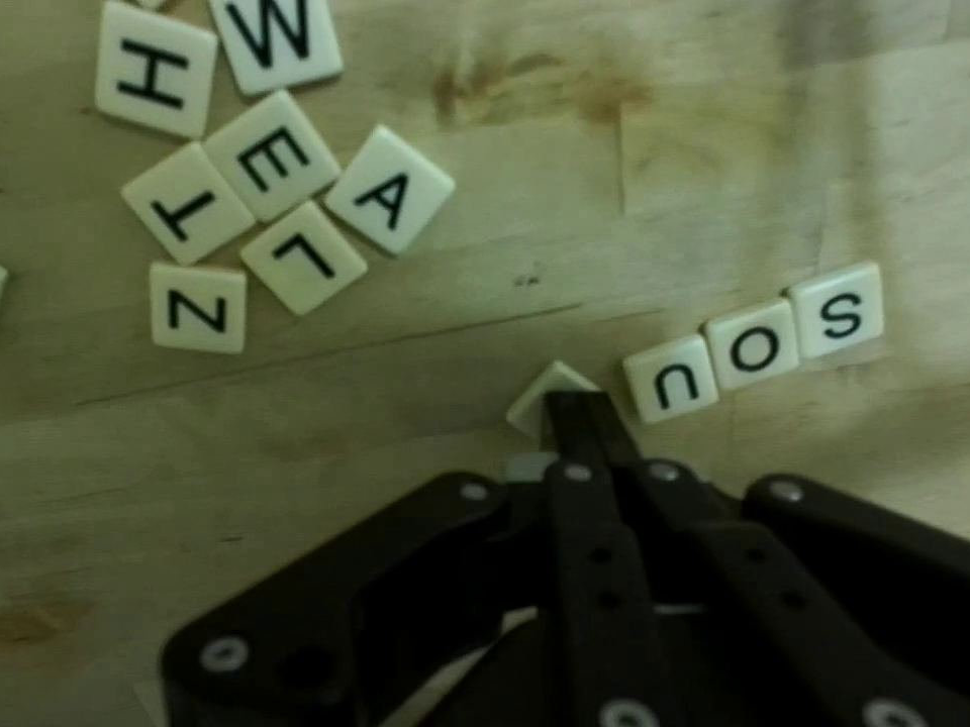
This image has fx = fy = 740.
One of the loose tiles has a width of 19 mm.
